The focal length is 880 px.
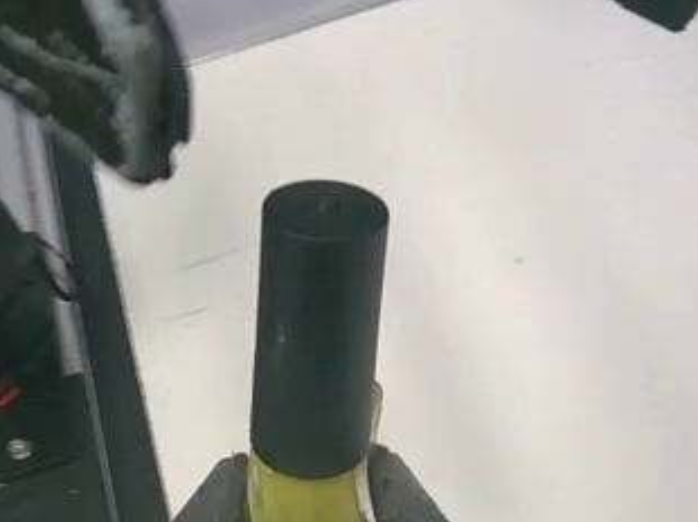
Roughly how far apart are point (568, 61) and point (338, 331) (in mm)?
662

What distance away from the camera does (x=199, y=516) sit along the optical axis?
0.355 ft

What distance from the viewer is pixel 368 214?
104 millimetres

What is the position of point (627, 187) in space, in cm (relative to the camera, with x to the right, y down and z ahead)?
(19.7, -5.1, 64.2)

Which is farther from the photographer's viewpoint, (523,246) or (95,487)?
(523,246)

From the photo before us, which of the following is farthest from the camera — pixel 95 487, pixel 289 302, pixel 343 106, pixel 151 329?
pixel 343 106

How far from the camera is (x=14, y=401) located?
22.79 inches

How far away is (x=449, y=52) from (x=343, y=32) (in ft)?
0.31

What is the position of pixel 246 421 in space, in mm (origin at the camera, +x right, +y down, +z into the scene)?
(-67, 105, 563)

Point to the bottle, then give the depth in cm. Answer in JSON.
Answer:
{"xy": [318, 383], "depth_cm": 10.7}

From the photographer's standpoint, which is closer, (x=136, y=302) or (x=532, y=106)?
(x=136, y=302)

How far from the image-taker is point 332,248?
10.0 centimetres

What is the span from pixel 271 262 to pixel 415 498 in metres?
0.04

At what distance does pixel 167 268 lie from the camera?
643mm

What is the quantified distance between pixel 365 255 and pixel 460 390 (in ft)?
1.54

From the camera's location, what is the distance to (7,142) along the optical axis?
0.74 metres

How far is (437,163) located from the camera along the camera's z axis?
674 millimetres

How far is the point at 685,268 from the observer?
59.6cm
